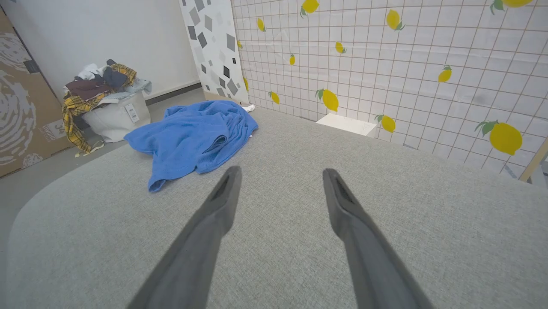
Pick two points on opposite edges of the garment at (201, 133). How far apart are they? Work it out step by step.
Actual size: about 20.0 cm
Opposite edges: (152, 157), (247, 112)
Apparent size = sqrt((247 - 152)^2 + (157 - 112)^2) = 105 px
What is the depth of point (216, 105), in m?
0.428
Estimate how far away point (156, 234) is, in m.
0.237
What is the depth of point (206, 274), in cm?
6.6
